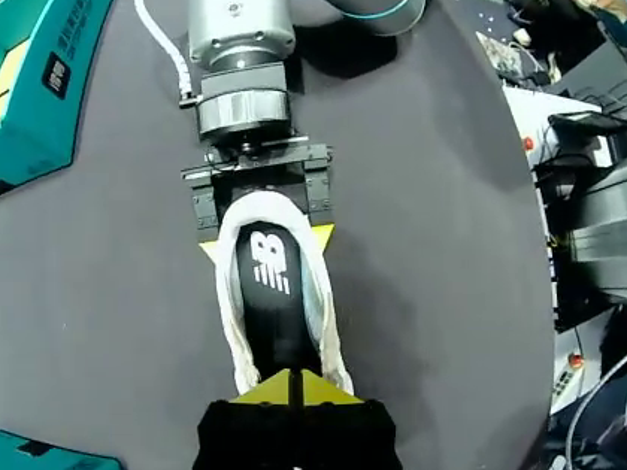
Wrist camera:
The depth of pixel (194, 412) is 11.5 inches.
In this photo, of pixel (314, 282) and pixel (517, 39), the one closer to the camera is pixel (314, 282).
From the camera's viewpoint, the farther of pixel (166, 203) and pixel (330, 220) is pixel (166, 203).
The distance separating pixel (76, 351) and pixel (330, 220) is roughly 13.7 inches.
The camera is separated from pixel (421, 172) by 13.5 inches.
The z-distance from the camera to pixel (76, 351) is 11.5 inches.
